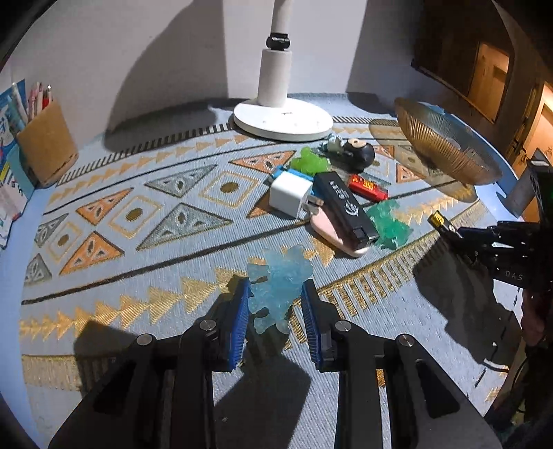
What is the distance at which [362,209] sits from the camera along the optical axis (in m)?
0.166

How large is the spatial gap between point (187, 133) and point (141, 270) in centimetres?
21.6

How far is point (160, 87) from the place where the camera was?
261mm

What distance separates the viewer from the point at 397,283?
0.499 feet

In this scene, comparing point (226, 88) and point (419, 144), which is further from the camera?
point (226, 88)

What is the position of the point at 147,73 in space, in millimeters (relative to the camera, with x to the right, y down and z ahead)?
(-208, -259, 230)

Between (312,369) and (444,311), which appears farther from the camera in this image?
(444,311)

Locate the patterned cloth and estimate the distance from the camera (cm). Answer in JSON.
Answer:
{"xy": [138, 221], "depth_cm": 16.7}

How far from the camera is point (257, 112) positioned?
0.938 feet

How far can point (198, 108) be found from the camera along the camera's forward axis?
0.316 metres

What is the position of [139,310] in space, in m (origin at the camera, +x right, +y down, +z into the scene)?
(-0.095, 0.057, 0.121)

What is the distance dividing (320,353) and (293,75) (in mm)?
439

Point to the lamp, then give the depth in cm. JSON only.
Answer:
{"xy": [278, 86], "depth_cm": 27.6}

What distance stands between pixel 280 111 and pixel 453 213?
0.300 meters

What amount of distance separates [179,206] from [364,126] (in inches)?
13.65

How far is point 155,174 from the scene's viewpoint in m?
0.208

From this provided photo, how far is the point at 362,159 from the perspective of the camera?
0.697 ft

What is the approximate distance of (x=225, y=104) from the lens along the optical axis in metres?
0.332
